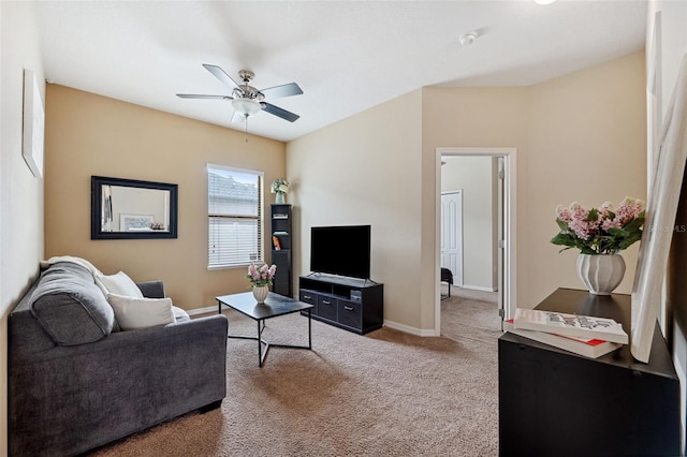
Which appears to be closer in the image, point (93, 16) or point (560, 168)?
point (93, 16)

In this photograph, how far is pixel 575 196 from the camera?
120 inches

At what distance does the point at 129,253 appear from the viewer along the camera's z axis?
12.5 ft

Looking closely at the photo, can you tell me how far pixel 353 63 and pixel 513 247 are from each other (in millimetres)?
2556

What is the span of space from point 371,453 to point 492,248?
5.36m

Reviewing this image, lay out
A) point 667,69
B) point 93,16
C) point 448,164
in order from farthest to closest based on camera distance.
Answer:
point 448,164, point 93,16, point 667,69

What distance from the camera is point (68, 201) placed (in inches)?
135

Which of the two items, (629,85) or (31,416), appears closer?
(31,416)

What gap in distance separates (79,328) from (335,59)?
280 centimetres

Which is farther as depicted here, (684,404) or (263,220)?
(263,220)

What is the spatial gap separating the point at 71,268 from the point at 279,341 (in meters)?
1.92

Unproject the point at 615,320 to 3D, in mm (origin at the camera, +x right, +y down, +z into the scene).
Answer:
(1060, 357, 1188)

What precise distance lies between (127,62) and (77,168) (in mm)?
1444

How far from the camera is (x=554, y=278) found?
3.16m

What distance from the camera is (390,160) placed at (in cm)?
381

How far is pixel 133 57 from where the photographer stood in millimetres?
2832

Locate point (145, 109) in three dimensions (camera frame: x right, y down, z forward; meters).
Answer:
(-2.57, -1.54, 3.97)

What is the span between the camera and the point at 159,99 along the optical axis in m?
3.74

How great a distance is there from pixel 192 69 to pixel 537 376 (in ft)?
11.8

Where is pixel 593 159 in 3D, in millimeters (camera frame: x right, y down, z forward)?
(2410, -669, 2947)

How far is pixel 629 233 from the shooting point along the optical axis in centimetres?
144

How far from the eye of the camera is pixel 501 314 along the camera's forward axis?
3625 millimetres

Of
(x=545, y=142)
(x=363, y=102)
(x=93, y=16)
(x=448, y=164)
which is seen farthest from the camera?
(x=448, y=164)
